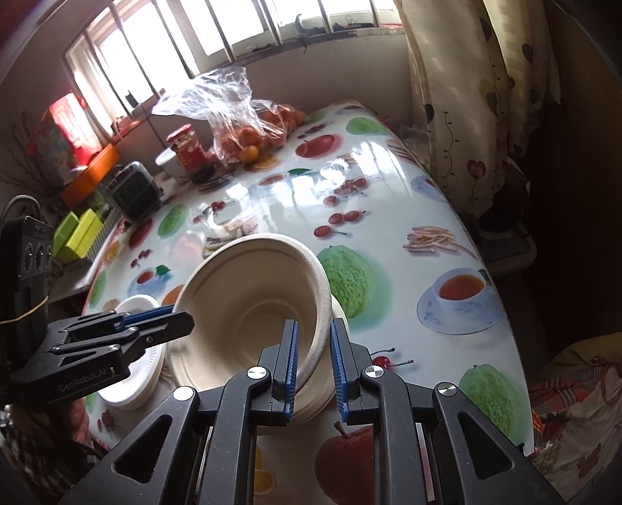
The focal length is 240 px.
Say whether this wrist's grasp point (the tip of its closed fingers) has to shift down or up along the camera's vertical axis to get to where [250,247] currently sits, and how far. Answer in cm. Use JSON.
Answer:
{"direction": "up", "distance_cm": 4.9}

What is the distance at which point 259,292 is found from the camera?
0.621 ft

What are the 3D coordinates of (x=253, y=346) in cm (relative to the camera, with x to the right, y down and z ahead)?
(-4.6, 6.7, 18.3)

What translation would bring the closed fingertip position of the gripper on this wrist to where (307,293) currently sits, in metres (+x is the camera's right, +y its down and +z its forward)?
(-0.003, -0.017, 0.030)

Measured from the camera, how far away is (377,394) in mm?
71

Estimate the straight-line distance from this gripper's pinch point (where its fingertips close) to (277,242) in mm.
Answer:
65

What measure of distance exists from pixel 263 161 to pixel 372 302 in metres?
0.374

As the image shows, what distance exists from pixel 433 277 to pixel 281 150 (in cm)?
40.6

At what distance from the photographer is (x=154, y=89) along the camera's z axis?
19.39 inches

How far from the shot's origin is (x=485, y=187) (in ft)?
1.246

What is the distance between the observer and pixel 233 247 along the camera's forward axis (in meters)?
0.175

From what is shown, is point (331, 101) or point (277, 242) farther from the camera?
point (331, 101)

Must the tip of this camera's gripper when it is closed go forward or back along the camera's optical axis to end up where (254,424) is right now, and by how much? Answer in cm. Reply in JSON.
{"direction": "back", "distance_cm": 6.3}

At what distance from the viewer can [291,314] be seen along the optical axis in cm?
18.0

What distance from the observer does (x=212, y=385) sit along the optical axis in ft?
0.482

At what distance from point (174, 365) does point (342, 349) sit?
12.6cm

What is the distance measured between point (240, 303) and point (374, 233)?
0.168 m

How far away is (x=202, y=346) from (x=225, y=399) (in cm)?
12.2

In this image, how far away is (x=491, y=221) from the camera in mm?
513

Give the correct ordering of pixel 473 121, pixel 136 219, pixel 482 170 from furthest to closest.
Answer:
pixel 136 219 > pixel 482 170 > pixel 473 121

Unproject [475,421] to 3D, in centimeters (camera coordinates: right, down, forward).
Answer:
(5.0, 4.8, 4.8)

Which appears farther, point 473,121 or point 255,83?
point 255,83

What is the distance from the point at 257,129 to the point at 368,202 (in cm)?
30.2

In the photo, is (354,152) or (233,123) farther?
(233,123)

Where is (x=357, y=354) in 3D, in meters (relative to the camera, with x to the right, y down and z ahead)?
(0.019, 0.037, 0.092)

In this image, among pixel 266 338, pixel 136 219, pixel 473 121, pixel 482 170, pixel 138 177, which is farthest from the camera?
pixel 136 219

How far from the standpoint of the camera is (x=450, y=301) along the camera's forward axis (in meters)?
0.195
